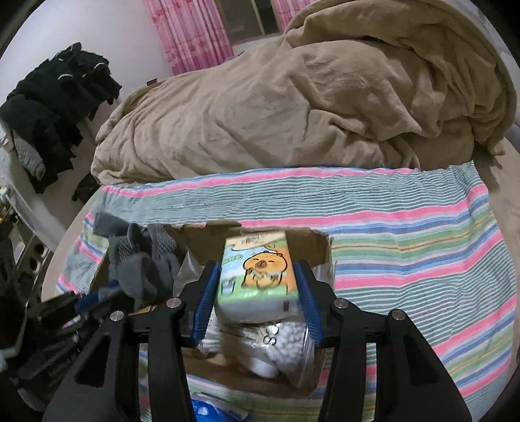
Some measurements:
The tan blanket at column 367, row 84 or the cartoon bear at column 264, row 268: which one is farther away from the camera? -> tan blanket
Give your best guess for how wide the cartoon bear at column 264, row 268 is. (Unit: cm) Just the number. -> 2.2
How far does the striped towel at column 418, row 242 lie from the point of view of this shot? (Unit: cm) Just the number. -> 18.5
